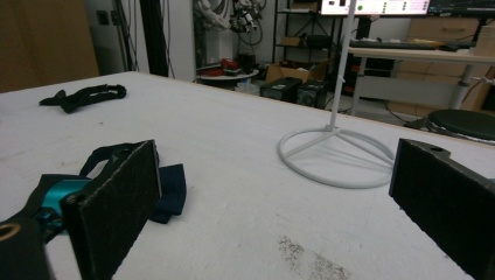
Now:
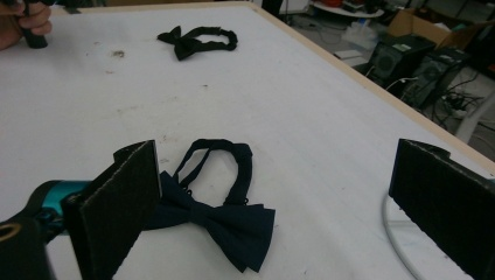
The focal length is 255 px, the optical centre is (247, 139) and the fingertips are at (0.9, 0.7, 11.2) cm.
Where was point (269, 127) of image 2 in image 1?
[170, 133]
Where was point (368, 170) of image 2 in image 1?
[262, 137]
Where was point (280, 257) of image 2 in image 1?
[202, 203]
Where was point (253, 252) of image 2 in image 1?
[173, 202]
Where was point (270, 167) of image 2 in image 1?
[176, 155]
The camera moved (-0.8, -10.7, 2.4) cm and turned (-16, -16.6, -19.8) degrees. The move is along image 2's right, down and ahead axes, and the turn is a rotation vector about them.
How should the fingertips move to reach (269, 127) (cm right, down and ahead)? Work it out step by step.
Same point in image 1: (170, 133)
Lens distortion: small
With the camera's turn undone = (170, 133) rotated by (16, 16.6, 19.8) degrees = (262, 48)
Parallax in y = 48 − 127 = -79 px
Pixels from centre = 48 − 139 = -91 px
Depth = (focal length × move down − pixels from centre × move ahead) / parallax = (255 × (-10.7) − (-91) × 2.4) / (-79) = (-2728.5 − (-218.4)) / (-79) = -2510.1 / (-79) = 31.8 cm
Right of the camera = (x − centre x) × depth / focal length = (269 − 247) × 31.8 / 255 = 2.7 cm
Down from the camera = (y − centre y) × depth / focal length = (127 − 139) × 31.8 / 255 = -1.5 cm
Offset = (right, down, depth) − fingertips = (2.7, -1.5, 31.8) − (0.9, 0.7, 11.2) = (1.8, -2.2, 20.6) cm
If I closed now, would that point be between the fingertips? no
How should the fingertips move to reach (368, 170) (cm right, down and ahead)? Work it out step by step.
Same point in image 1: (262, 137)
Lens distortion: small
With the camera's turn undone = (262, 137) rotated by (16, 16.6, 19.8) degrees = (354, 82)
Parallax in y = 82 − 170 = -88 px
Pixels from centre = 82 − 139 = -57 px
Depth = (focal length × move down − pixels from centre × move ahead) / parallax = (255 × (-10.7) − (-57) × 2.4) / (-88) = (-2728.5 − (-136.8)) / (-88) = -2591.7 / (-88) = 29.5 cm
Right of the camera = (x − centre x) × depth / focal length = (368 − 247) × 29.5 / 255 = 14.0 cm
Down from the camera = (y − centre y) × depth / focal length = (170 − 139) × 29.5 / 255 = 3.6 cm
Offset = (right, down, depth) − fingertips = (14.0, 3.6, 29.5) − (0.9, 0.7, 11.2) = (13.1, 2.9, 18.3) cm
If I closed now, would that point be between the fingertips? no
